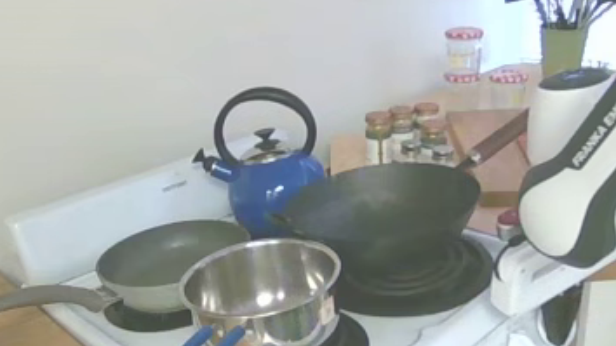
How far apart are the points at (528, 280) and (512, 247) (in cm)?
4.5
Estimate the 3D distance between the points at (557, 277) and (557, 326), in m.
0.09
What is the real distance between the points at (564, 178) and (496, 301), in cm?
22.8
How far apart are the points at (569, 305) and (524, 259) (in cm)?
13.3
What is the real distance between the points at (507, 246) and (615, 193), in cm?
19.5
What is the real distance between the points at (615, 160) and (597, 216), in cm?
5.3
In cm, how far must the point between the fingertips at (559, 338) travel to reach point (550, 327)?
2.5
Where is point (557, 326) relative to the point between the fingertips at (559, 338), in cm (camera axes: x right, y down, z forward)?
-1.2, -2.1, -3.0
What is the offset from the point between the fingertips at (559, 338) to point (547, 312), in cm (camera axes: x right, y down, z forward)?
-2.3, -3.7, -2.5
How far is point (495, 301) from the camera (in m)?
0.76
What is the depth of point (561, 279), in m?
0.77
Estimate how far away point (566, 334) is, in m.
0.83
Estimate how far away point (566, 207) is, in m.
0.57
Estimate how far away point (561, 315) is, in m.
0.81
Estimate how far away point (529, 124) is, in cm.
70.2
